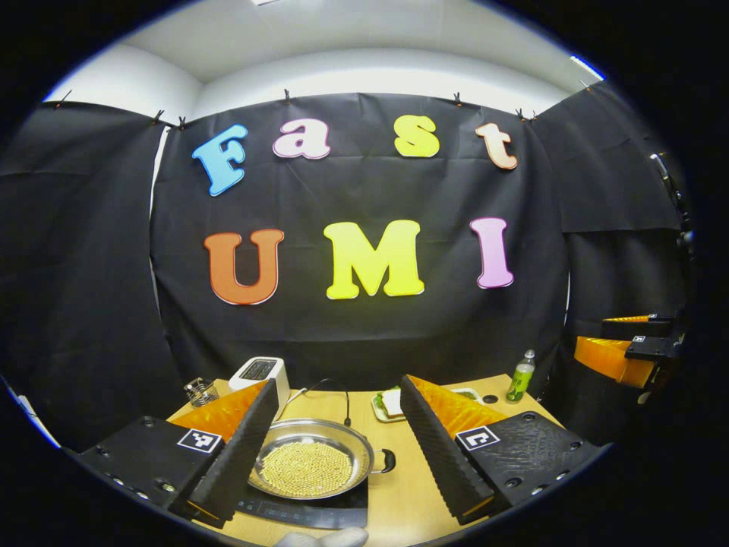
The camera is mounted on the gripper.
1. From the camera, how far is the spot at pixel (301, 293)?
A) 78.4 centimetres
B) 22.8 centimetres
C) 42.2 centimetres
A)
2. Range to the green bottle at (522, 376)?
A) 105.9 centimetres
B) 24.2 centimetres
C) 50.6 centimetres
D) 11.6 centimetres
C)
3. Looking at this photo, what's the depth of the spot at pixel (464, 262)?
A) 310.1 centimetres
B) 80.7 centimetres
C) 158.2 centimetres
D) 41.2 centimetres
B)
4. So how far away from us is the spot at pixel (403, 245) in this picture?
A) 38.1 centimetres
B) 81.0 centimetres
B)
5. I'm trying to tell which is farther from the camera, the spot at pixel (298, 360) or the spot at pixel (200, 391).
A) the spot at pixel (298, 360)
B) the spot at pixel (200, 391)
A)
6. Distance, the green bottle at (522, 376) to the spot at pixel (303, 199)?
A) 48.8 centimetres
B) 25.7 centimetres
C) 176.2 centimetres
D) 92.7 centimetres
D)
